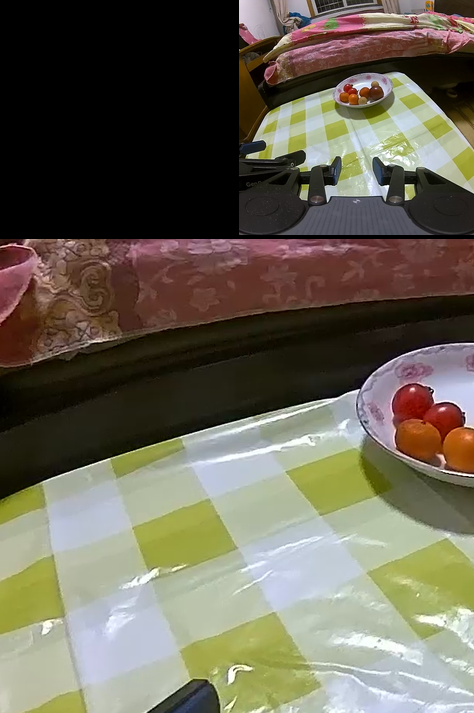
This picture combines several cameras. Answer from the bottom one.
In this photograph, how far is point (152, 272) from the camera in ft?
1.37

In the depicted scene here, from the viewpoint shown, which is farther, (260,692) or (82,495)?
(82,495)

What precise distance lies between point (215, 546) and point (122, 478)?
4.33 inches

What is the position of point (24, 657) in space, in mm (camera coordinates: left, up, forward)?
(125, -96, 301)

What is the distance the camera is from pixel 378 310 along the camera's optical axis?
0.45 metres

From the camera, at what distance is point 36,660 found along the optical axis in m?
0.30

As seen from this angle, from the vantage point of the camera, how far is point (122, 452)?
0.46 metres

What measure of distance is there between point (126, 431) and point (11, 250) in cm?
18.3

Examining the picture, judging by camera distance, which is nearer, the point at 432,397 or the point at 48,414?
the point at 432,397

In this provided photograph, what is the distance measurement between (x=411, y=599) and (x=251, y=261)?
0.903 ft

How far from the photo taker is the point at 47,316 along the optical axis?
412 millimetres

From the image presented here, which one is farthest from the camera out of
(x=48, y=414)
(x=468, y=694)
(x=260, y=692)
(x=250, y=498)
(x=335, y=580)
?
(x=48, y=414)

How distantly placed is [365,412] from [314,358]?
8.4cm

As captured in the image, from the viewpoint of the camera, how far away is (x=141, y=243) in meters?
0.41

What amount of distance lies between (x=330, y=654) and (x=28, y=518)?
0.813 feet

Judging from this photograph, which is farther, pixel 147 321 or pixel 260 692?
pixel 147 321

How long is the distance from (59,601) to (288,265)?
286 mm

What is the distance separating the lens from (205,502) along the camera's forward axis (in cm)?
38.8

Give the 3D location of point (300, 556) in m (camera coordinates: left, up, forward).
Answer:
(-0.037, -0.046, 0.331)

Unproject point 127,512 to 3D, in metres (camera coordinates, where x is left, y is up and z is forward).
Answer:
(0.076, -0.023, 0.391)

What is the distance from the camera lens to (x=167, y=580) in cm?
33.2

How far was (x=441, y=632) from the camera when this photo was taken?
267 mm

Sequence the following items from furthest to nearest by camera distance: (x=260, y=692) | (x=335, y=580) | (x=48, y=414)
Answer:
(x=48, y=414) > (x=335, y=580) > (x=260, y=692)
